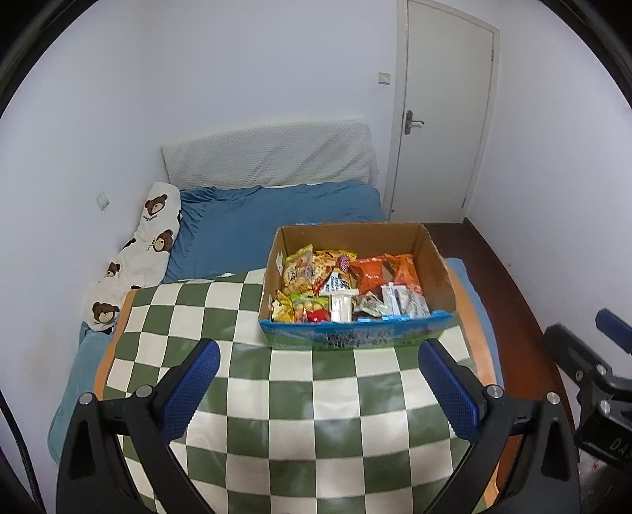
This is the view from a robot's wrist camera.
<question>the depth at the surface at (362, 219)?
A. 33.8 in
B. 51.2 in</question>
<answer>B. 51.2 in</answer>
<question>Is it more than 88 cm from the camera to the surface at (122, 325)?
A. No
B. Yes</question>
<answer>A. No</answer>
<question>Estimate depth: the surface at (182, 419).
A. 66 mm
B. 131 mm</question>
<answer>A. 66 mm</answer>
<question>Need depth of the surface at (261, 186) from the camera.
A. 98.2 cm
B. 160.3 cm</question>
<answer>B. 160.3 cm</answer>
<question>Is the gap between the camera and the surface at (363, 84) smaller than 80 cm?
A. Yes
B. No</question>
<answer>B. No</answer>
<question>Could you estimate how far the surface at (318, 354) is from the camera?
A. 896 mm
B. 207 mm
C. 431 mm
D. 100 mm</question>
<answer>C. 431 mm</answer>
